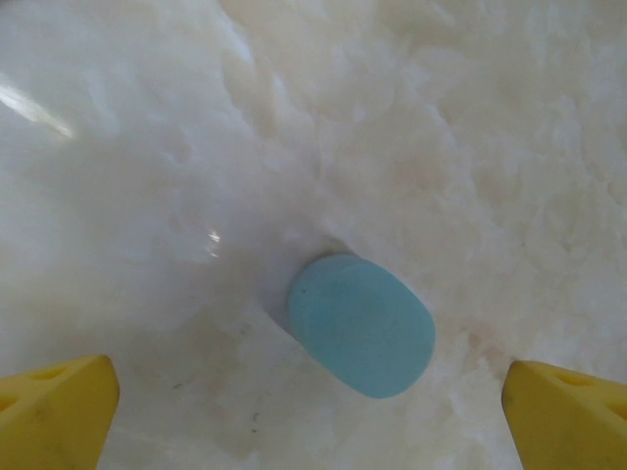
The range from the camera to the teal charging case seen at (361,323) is 5.2 inches.
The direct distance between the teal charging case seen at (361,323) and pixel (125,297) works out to 3.1 inches.
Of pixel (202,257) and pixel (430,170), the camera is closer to pixel (202,257).
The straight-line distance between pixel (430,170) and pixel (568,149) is 3.6 inches.
